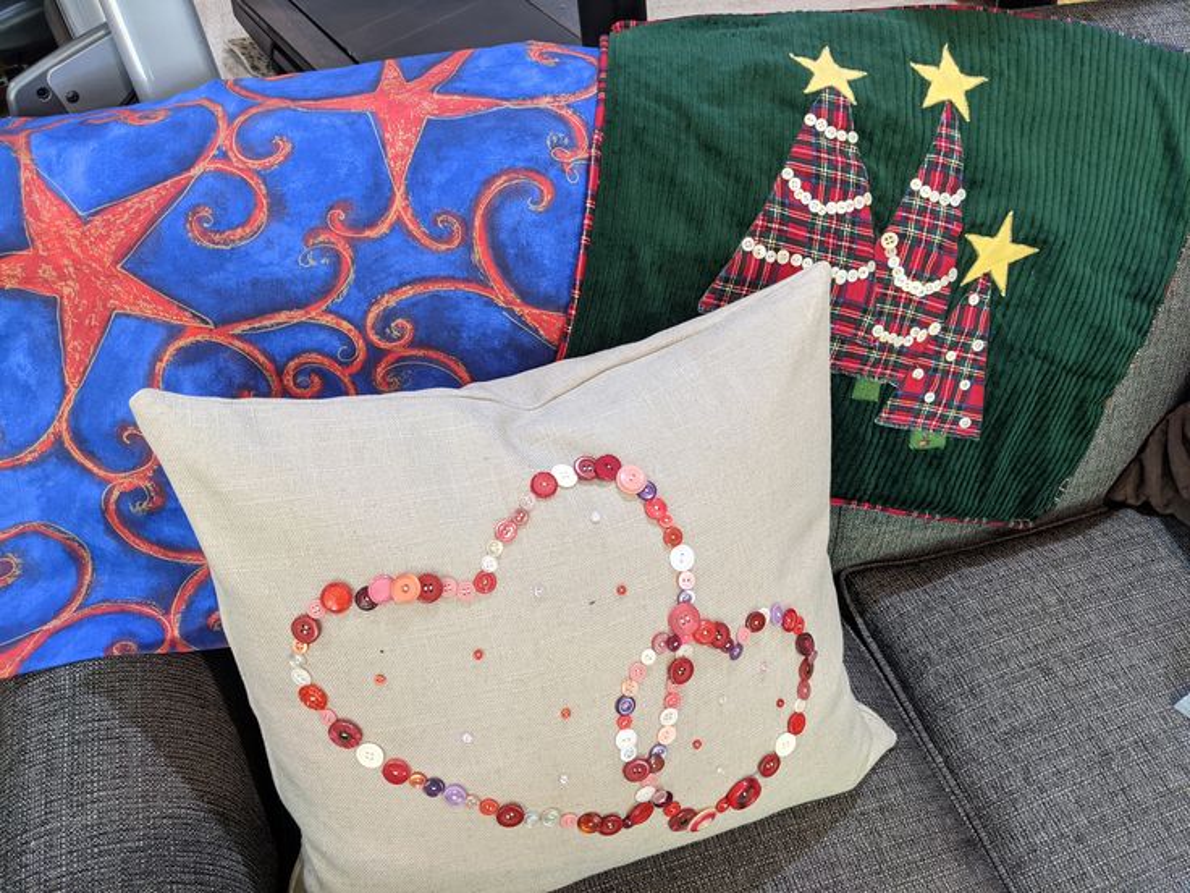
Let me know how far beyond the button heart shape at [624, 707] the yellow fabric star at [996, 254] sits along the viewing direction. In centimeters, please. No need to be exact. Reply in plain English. In this image, the yellow fabric star at [996, 254] is behind the button heart shape at [624, 707] by roughly 16 cm.
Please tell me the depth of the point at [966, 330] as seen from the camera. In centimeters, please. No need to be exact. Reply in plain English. The range from the camera to the point at [966, 330] is 117 cm.
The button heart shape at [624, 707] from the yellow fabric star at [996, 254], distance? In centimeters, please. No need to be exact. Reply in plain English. Between the button heart shape at [624, 707] and the yellow fabric star at [996, 254], the distance is 44 cm.
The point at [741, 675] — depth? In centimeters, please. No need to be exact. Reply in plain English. The distance from the camera to the point at [741, 675] is 102 cm.
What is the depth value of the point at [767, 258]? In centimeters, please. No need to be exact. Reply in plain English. From the look of it, the point at [767, 258] is 113 cm from the camera.
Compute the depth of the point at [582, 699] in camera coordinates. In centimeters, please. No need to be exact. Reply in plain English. Measured from the camera, the point at [582, 699] is 99 cm away.
